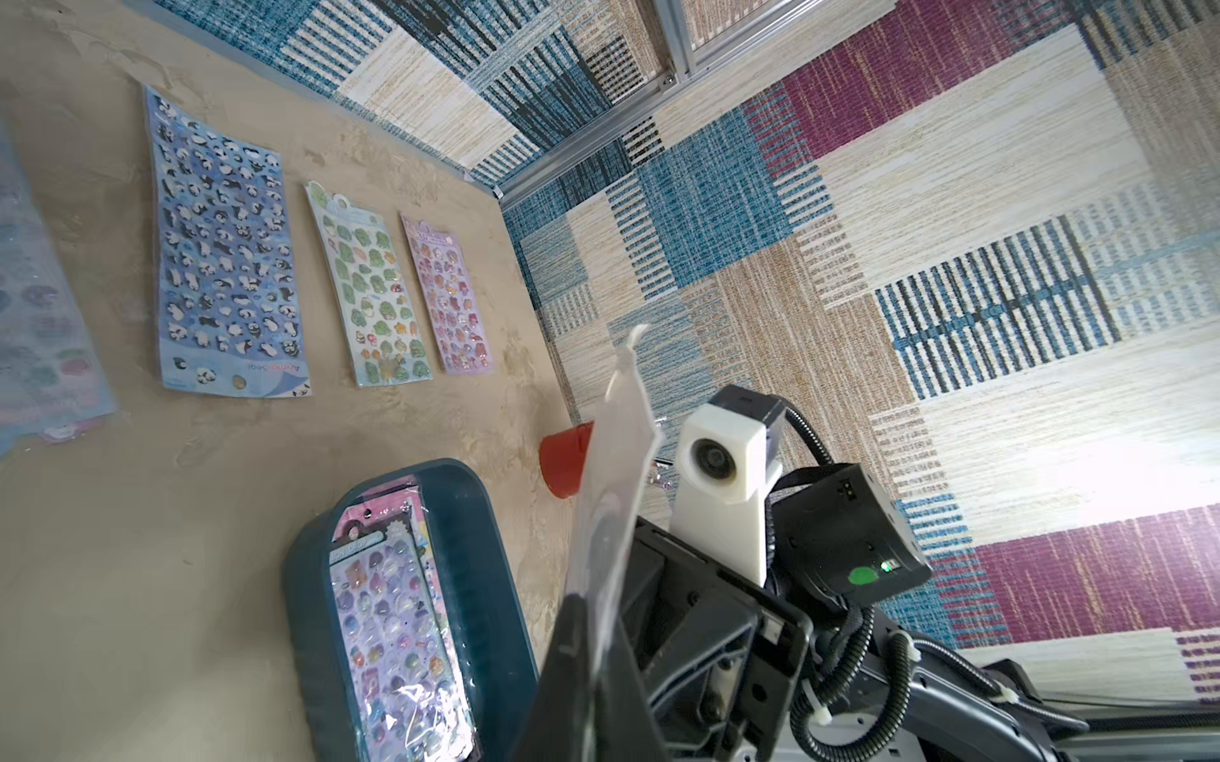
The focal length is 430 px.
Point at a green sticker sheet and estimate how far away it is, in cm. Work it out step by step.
Location: (383, 331)
Opposite edges: (348, 201), (396, 384)
Apparent span = sqrt((396 - 348)^2 + (384 - 201)^2) = 189 px
Real span ≈ 19.3 cm
Depth = focal length * real span / apparent span = 430 * 19.3 / 189 = 43.9 cm
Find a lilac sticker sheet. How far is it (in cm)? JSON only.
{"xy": [230, 342], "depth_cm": 31.1}
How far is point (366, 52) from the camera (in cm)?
48.0
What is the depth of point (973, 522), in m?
0.586
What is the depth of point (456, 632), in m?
0.393
